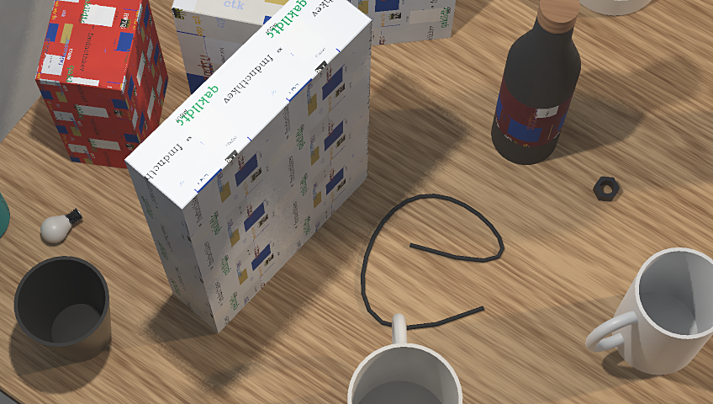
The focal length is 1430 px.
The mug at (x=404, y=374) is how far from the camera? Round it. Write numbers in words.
One hundred seventeen centimetres
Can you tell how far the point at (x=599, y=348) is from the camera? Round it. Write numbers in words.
One hundred sixteen centimetres
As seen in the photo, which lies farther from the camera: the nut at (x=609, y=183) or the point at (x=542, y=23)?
The nut at (x=609, y=183)
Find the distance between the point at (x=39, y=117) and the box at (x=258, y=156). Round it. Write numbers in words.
Thirty-six centimetres
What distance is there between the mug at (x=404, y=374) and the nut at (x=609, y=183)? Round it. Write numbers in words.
Twenty-six centimetres
